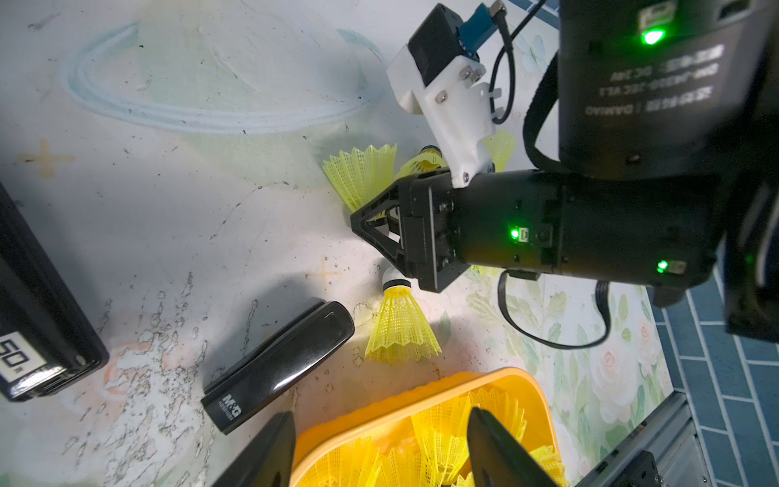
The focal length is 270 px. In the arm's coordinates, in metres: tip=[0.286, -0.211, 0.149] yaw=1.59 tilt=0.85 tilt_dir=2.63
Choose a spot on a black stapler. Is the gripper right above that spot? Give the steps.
Black stapler: pixel (278, 363)
Spot straight below the gripper: (308, 375)
Error right in the picture: about -0.019 m
Error up in the picture: about 0.008 m
Picture right, in the arm's axes = (cos(yaw), sin(yaw)) = (cos(1.59), sin(1.59)) = (-0.019, 1.000)
Picture up, in the arm's axes = (-sin(yaw), cos(yaw)) = (-1.000, -0.019)
Move = error right * picture right + error up * picture up = -0.019 * (-0.019, 1.000) + 0.008 * (-1.000, -0.019) = (-0.008, -0.019) m
New position = tip + move = (0.286, -0.211) + (-0.008, -0.019) = (0.278, -0.230) m
Length of the move = sqrt((-0.008)^2 + (-0.019)^2) = 0.021 m
Lined up (within 0.02 m)? 0.021 >= 0.02, so no
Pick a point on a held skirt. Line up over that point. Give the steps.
Held skirt: pixel (362, 177)
Spot straight below the gripper: (308, 375)
Error right in the picture: about 0.042 m
Error up in the picture: about 0.149 m
Picture right, in the arm's axes = (cos(yaw), sin(yaw)) = (cos(1.59), sin(1.59)) = (-0.019, 1.000)
Picture up, in the arm's axes = (-sin(yaw), cos(yaw)) = (-1.000, -0.019)
Move = error right * picture right + error up * picture up = 0.042 * (-0.019, 1.000) + 0.149 * (-1.000, -0.019) = (-0.150, 0.039) m
New position = tip + move = (0.286, -0.211) + (-0.150, 0.039) = (0.136, -0.172) m
Length of the move = sqrt((-0.150)^2 + 0.039^2) = 0.155 m
Lined up to begin with (within 0.02 m)? 0.155 >= 0.02, so no
